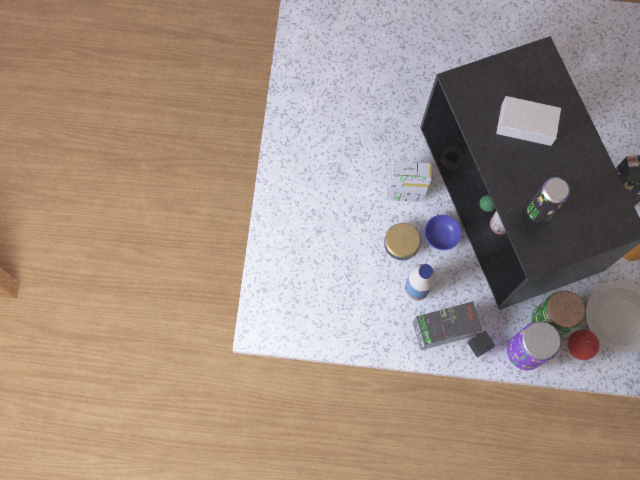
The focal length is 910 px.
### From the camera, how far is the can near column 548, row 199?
From the lens, the can near column 548, row 199 is about 1.75 m away.

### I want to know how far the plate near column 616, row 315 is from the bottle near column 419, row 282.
Taking depth into account, the plate near column 616, row 315 and the bottle near column 419, row 282 are 0.49 m apart.

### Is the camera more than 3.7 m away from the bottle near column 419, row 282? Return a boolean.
false

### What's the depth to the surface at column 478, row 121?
In camera coordinates, the surface at column 478, row 121 has a depth of 1.94 m.

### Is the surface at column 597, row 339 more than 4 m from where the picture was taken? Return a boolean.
false

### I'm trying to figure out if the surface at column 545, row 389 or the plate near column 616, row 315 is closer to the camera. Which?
Between the plate near column 616, row 315 and the surface at column 545, row 389, the nearer to the camera turns out to be the plate near column 616, row 315.

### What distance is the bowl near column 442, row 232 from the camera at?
The bowl near column 442, row 232 lies at roughly 2.17 m from the camera.

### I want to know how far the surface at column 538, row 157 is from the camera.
Looking through the camera, the surface at column 538, row 157 is about 1.92 m away.

